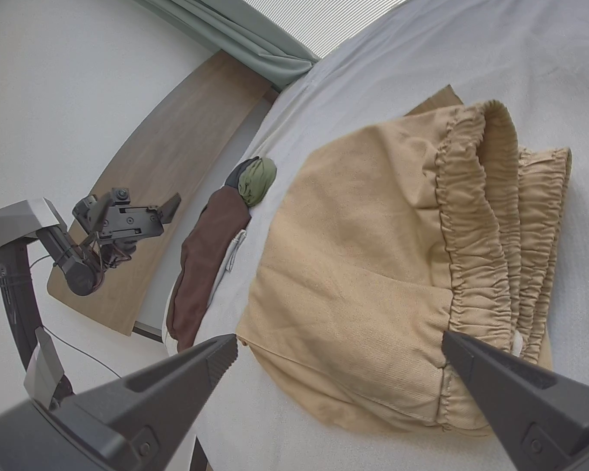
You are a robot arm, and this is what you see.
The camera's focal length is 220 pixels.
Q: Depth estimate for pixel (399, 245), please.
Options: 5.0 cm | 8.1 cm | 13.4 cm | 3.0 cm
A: 13.4 cm
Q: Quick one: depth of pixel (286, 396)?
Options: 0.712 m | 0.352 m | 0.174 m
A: 0.174 m
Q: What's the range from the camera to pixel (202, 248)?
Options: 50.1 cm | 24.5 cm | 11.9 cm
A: 50.1 cm
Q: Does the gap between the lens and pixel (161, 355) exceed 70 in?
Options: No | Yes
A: No
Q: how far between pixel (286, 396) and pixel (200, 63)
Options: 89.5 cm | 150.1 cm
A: 150.1 cm
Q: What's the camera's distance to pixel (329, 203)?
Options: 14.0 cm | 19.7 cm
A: 19.7 cm
